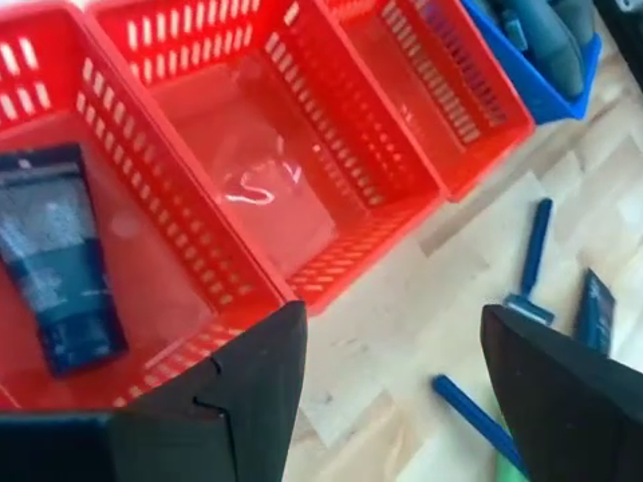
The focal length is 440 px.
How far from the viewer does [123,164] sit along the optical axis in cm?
22.3

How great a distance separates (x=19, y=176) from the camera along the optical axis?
20.5 centimetres

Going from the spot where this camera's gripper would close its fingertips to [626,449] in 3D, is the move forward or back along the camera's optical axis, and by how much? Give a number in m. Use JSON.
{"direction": "back", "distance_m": 0.053}

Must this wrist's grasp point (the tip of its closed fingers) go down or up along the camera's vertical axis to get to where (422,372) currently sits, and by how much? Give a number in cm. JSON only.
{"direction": "down", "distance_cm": 6.8}

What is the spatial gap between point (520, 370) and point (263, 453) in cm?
5.1

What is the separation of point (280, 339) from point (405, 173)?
196mm

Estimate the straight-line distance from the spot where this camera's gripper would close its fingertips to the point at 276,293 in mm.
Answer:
91

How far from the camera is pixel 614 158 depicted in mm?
450

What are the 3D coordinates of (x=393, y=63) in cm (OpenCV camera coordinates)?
(5.6, -13.7, 33.3)

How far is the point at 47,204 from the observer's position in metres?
0.202

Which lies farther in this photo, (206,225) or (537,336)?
(206,225)

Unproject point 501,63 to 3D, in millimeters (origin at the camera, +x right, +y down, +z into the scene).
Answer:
(138, -136, 322)

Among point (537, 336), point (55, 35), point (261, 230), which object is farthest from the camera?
point (261, 230)

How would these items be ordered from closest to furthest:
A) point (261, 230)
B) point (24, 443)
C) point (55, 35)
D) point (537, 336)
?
point (24, 443) < point (537, 336) < point (55, 35) < point (261, 230)

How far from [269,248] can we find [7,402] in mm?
139

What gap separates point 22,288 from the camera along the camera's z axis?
0.191 m

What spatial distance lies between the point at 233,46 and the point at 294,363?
0.232 m

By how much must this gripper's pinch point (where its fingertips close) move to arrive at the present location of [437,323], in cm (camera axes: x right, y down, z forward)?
(6.3, 3.8, 19.2)

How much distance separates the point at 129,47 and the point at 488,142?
23.7 cm

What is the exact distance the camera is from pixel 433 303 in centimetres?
30.3

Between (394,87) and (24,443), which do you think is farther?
(394,87)

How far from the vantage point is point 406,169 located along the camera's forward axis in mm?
258

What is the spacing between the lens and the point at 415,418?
27.5 cm

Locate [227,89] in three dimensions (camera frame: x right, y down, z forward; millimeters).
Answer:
(-57, -93, 273)

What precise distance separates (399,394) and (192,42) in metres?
0.242

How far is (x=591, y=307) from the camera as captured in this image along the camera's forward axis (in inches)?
14.11

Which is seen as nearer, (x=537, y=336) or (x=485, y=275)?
(x=537, y=336)
